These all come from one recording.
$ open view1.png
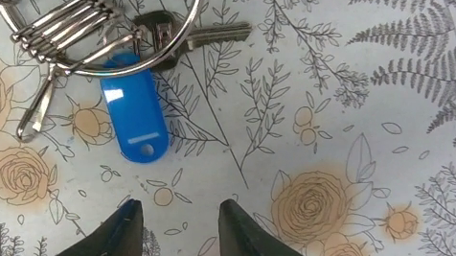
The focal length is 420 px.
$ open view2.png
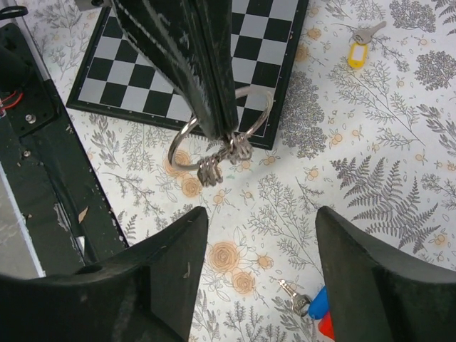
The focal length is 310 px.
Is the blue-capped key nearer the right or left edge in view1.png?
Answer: left
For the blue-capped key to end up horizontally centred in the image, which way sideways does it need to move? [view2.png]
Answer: left
